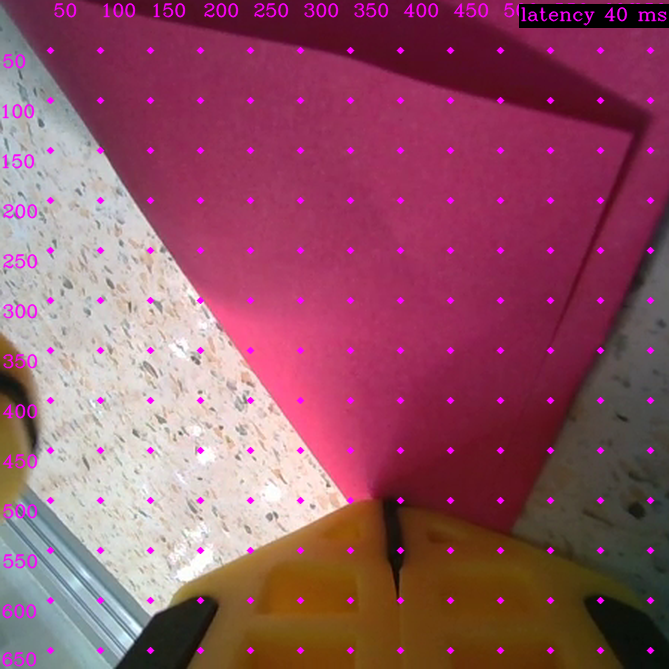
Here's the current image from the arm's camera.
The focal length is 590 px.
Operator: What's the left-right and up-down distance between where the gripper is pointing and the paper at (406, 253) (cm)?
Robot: right: 0.0 cm, up: 4.9 cm
